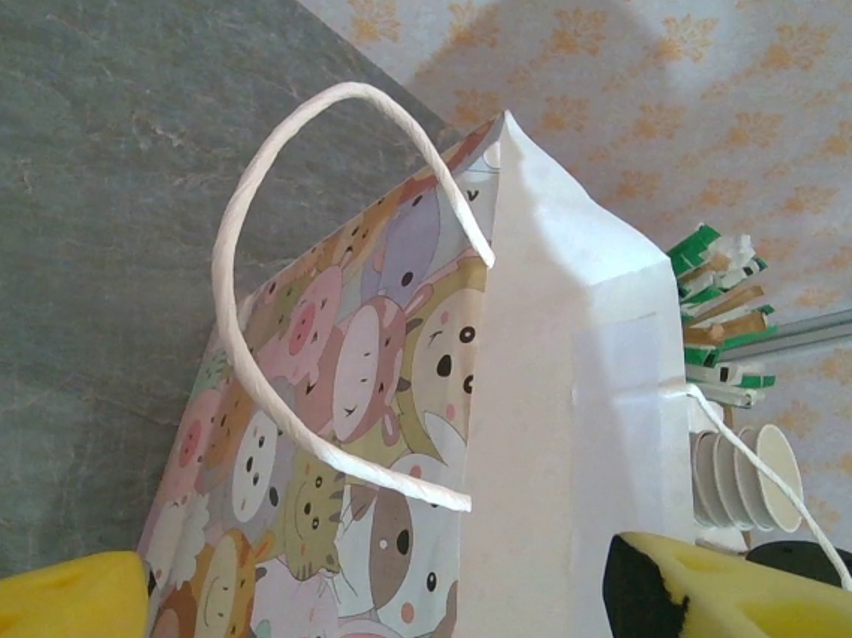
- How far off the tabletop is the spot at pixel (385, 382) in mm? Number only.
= 227
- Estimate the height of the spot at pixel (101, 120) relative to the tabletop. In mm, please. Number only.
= 0
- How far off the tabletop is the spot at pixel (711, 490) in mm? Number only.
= 152
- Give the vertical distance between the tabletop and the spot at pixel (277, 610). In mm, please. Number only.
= 181
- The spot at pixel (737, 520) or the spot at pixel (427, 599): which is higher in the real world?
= spot at pixel (427, 599)
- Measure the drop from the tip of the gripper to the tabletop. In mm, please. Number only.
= 297
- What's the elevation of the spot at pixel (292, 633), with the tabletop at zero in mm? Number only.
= 194
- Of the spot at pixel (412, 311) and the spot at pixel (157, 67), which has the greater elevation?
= spot at pixel (412, 311)
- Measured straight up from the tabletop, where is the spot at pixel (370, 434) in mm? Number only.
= 224
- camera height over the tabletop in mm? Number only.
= 375
